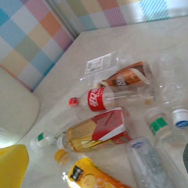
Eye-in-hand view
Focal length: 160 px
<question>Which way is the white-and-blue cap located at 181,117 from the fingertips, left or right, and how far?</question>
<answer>right 13.2cm</answer>
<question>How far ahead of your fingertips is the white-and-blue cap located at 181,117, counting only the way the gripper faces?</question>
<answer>approx. 15.4cm</answer>
